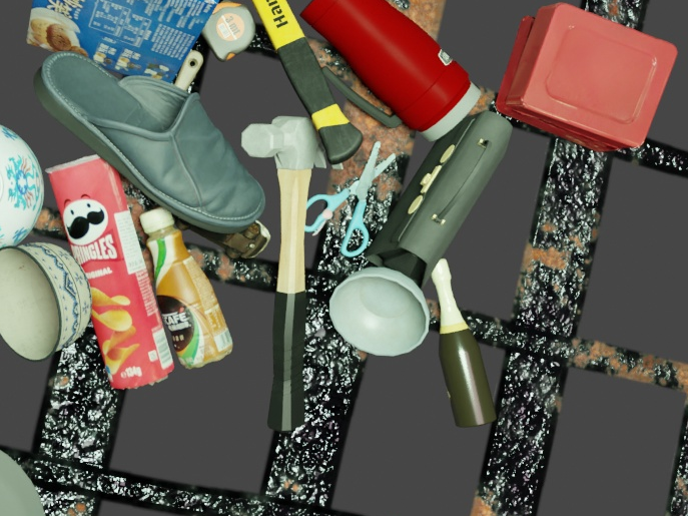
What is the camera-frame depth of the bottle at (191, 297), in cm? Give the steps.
Edges: (152, 209), (210, 363)
Actual size across the view ≈ 16.9 cm
Size in pixels = √((210 − 152)² + (363 − 209)²) = 165 px
Focal length ≈ 920 px
Distance from the camera = focal length × actual size / size in pixels = 920 × 16.9 / 165 = 94.2 cm
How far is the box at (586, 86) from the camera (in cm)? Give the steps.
Edges: (511, 51), (658, 106)
Actual size across the view ≈ 17.6 cm
Size in pixels = √((658 − 511)² + (106 − 51)²) = 157 px
Distance from the camera = focal length × actual size / size in pixels = 920 × 17.6 / 157 = 103.1 cm
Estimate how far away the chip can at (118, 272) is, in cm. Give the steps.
Edges: (79, 158), (147, 385)
Actual size across the view ≈ 23.9 cm
Size in pixels = √((147 − 79)² + (385 − 158)²) = 237 px
Distance from the camera = focal length × actual size / size in pixels = 920 × 23.9 / 237 = 92.8 cm
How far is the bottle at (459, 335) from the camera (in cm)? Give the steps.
Edges: (438, 261), (477, 426)
Actual size across the view ≈ 18.9 cm
Size in pixels = √((477 − 438)² + (426 − 261)²) = 170 px
Distance from the camera = focal length × actual size / size in pixels = 920 × 18.9 / 170 = 102.3 cm
